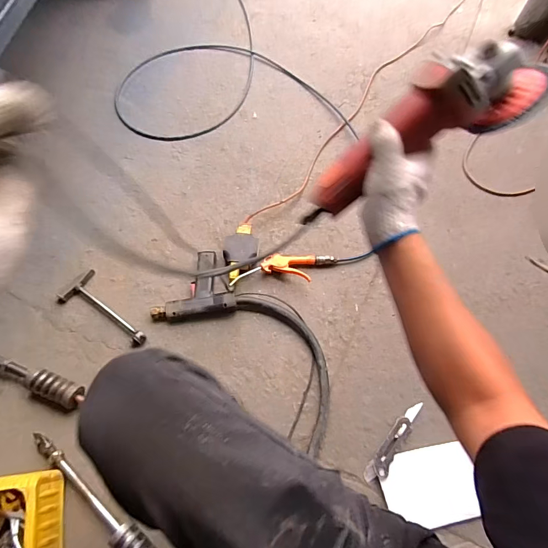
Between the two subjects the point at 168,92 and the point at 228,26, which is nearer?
the point at 168,92

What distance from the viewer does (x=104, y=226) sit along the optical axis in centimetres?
96.7

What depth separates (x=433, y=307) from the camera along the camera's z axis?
375mm

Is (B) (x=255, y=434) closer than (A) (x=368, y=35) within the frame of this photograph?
Yes

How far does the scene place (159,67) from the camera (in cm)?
126.2

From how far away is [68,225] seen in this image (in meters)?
0.956

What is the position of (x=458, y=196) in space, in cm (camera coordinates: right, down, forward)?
(54.7, -23.1, 104.0)

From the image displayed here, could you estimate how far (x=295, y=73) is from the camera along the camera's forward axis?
4.141 ft

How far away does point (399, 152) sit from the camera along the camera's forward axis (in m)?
0.378

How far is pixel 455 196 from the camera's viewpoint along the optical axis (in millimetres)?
1038

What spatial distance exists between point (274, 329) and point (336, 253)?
26.4 centimetres

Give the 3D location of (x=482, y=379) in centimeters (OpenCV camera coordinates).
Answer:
(20.2, 10.2, 34.4)

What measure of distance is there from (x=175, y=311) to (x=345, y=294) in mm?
415

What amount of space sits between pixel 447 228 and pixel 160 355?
2.905ft

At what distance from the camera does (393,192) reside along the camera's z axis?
14.91 inches

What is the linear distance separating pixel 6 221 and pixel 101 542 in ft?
2.410

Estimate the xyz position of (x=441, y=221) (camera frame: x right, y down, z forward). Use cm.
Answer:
(47.2, -14.8, 99.3)

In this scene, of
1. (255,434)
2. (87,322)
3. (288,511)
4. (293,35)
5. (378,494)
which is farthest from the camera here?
(293,35)

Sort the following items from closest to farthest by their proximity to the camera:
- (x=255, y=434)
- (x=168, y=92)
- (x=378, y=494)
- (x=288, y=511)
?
(x=288, y=511), (x=255, y=434), (x=378, y=494), (x=168, y=92)

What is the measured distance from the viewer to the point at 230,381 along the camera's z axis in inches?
31.89

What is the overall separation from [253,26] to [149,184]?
0.818 metres

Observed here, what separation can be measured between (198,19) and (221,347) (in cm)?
129.9

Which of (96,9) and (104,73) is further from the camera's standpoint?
(96,9)
